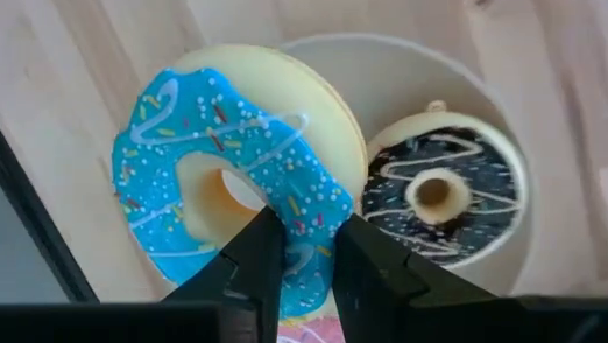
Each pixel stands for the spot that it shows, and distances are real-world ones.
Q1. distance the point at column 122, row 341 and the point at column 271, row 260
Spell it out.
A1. four centimetres

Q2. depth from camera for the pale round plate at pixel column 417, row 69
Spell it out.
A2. eighteen centimetres

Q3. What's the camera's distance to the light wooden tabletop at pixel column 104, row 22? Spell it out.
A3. twenty centimetres

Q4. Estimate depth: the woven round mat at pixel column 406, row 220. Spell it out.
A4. no woven round mat visible

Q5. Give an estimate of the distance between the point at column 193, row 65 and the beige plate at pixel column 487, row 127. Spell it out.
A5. fourteen centimetres

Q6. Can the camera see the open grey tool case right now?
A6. nope

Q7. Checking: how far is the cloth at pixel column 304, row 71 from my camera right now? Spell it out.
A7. not found

